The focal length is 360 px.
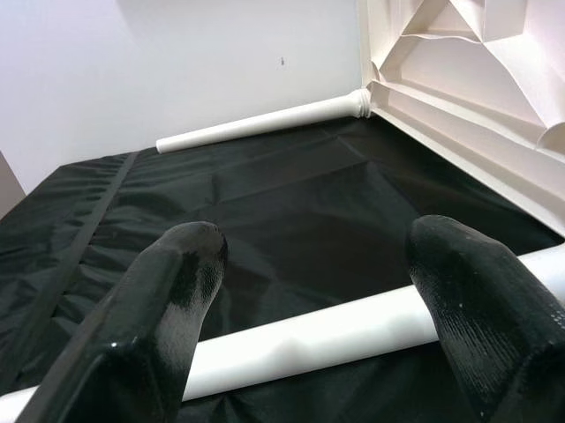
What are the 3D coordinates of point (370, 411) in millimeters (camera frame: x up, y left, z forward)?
(-87, -37, 156)

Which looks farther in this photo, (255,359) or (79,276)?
(79,276)

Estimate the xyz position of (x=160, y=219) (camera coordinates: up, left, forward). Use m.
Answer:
(-0.008, 0.132, 0.372)

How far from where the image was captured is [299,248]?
28.2 centimetres

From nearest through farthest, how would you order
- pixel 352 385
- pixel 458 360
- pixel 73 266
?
pixel 458 360
pixel 352 385
pixel 73 266

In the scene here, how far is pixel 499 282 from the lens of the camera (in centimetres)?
6.5

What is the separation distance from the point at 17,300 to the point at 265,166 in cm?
29.8

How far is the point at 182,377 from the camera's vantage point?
7.2 cm

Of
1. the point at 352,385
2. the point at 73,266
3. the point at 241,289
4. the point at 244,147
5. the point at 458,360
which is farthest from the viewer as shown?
the point at 244,147

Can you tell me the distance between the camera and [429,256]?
0.284ft

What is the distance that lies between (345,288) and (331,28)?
0.51m

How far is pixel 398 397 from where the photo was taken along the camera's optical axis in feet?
0.52

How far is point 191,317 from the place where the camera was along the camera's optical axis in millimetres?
74

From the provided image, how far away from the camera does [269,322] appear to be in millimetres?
212

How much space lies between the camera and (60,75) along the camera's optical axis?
55.7 cm

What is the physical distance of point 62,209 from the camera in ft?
1.48

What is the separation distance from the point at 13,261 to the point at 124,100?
33.9 cm

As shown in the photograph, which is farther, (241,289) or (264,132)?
(264,132)

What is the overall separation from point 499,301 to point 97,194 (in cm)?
51.2

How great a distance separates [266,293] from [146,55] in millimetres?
494

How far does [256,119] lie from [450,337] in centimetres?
56.0

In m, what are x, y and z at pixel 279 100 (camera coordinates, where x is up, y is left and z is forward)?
(0.196, 0.013, 0.627)
